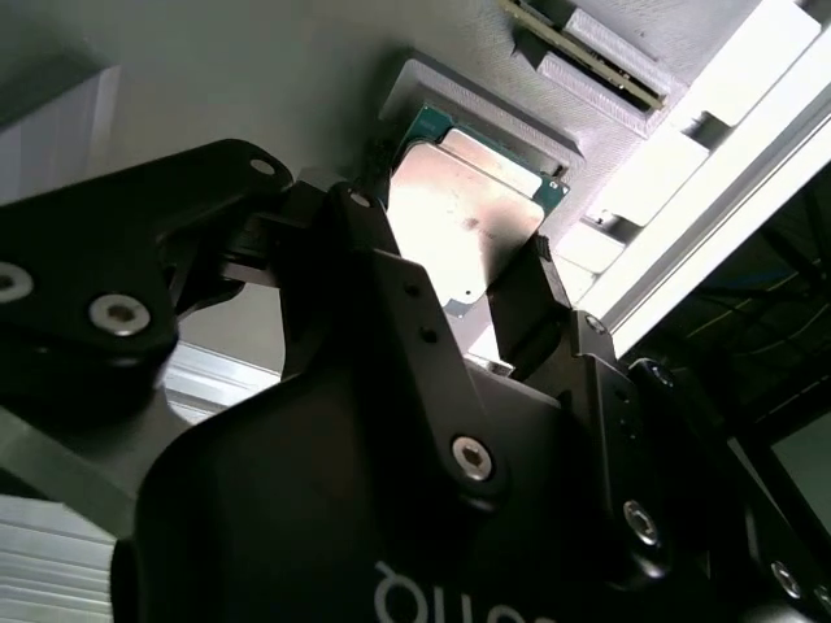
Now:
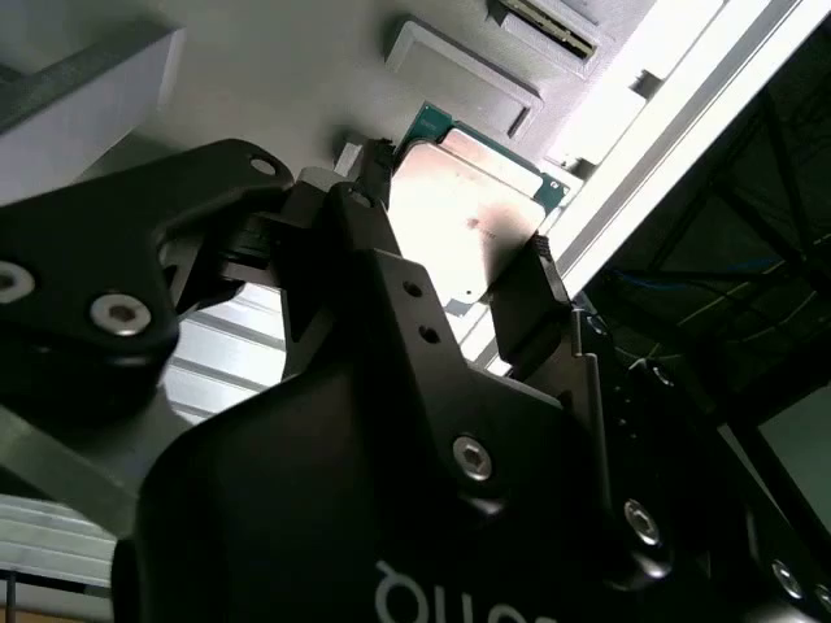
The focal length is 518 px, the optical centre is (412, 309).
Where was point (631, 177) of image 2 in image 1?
[683, 239]
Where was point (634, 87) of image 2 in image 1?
[690, 133]
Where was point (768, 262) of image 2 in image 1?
[779, 275]
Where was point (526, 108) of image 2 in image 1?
[562, 167]
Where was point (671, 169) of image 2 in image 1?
[733, 231]
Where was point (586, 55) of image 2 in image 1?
[649, 107]
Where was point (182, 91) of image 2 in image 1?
[121, 142]
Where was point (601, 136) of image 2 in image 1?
[650, 194]
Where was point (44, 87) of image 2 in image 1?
out of view
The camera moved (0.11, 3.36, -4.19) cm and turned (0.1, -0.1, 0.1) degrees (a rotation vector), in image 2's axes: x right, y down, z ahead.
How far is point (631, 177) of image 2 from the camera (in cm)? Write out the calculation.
In image 1: (683, 239)
Lens distortion: small
Corrected for the turn = (683, 239) rotated by (-0.1, 0.1, -0.1) degrees = (684, 239)
Parallax in y = 239 − 177 = 62 px
Pixels from centre = 239 − 309 = -70 px
Depth = (focal length × move down − pixels from centre × move ahead) ÷ parallax = (518 × 3.36 − (-70) × (-4.19)) ÷ 62 = (1740.48 − 293.3) ÷ 62 = 1447.18 ÷ 62 = 23.3 cm
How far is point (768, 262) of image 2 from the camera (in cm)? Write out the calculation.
In image 1: (779, 275)
Lens distortion: small
Corrected for the turn = (779, 275) rotated by (-0.1, 0.1, -0.1) degrees = (780, 275)
Parallax in y = 275 − 262 = 13 px
Pixels from centre = 275 − 309 = -34 px
Depth = (focal length × move down − pixels from centre × move ahead) ÷ parallax = (518 × 3.36 − (-34) × (-4.19)) ÷ 13 = (1740.48 − 142.46) ÷ 13 = 1598.02 ÷ 13 = 122.9 cm
